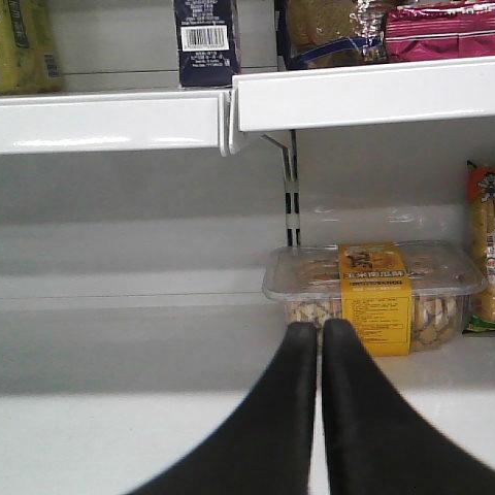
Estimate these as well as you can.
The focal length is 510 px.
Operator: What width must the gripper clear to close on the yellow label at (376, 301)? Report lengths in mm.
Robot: I'd put it at 71 mm.
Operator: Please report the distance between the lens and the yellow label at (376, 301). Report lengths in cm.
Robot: 52.8 cm or so.
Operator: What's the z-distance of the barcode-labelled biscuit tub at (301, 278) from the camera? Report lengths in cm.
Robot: It's roughly 57.4 cm from the lens.
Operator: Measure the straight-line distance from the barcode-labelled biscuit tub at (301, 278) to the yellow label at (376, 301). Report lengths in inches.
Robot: Around 3.7 in, point to point.
